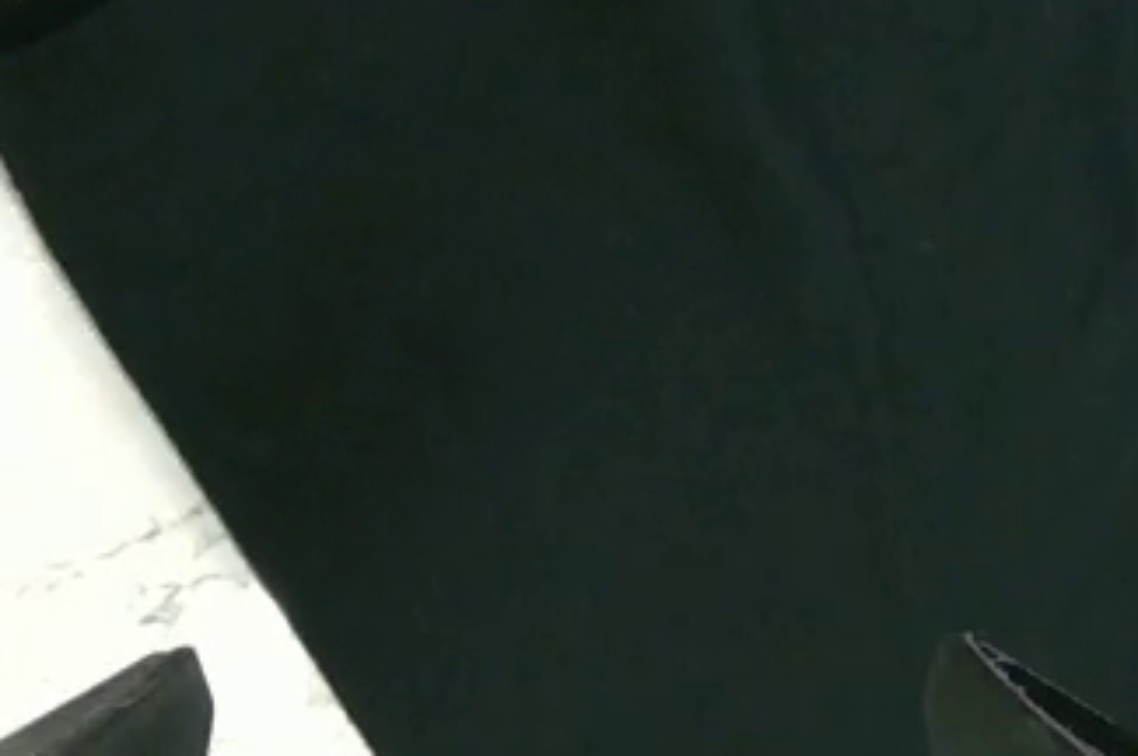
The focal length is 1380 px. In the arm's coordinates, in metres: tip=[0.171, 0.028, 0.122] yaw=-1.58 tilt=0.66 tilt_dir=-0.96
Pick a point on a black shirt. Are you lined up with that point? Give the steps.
Black shirt: at (838, 348)
Where the gripper would land if lowered straight down: (202, 317)
Error right in the image ≈ 0.149 m
Error up in the image ≈ -0.042 m
Image right, in the arm's axes = (cos(yaw), sin(yaw)) = (cos(-1.58), sin(-1.58)) = (-0.009, -1.000)
Image up, in the arm's axes = (-sin(yaw), cos(yaw)) = (1.000, -0.009)
Move = error right × image right + error up × image up = 0.149 × (-0.009, -1.000) + (-0.042) × (1.000, -0.009) = (-0.043, -0.149) m
New position = tip + move = (0.171, 0.028) + (-0.043, -0.149) = (0.128, -0.121) m
Length of the move = √((-0.043)² + (-0.149)²) = 0.155 m
Lined up (within 0.02 m)? 0.155 ≥ 0.02, so no
